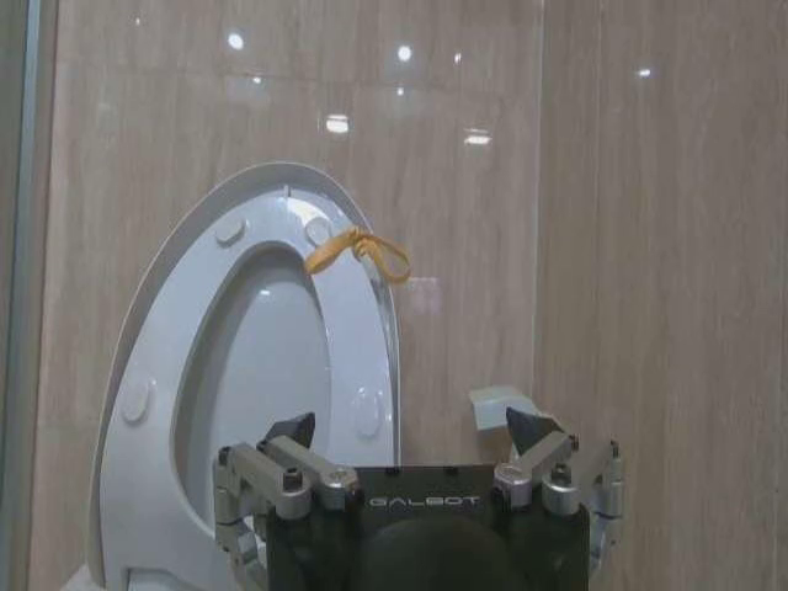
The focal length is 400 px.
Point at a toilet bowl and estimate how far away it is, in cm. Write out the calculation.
Location: (239, 341)
Opposite edges: (110, 376), (397, 376)
Size in pixels = 397 − 110 = 287 px
True size ≈ 37.5 cm
Depth = focal length × true size / size in pixels = 400 × 37.5 / 287 = 52.3 cm
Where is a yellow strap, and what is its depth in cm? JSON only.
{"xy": [365, 243], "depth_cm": 55.1}
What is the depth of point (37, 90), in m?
0.743
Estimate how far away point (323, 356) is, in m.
0.575
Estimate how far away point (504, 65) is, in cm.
72.1
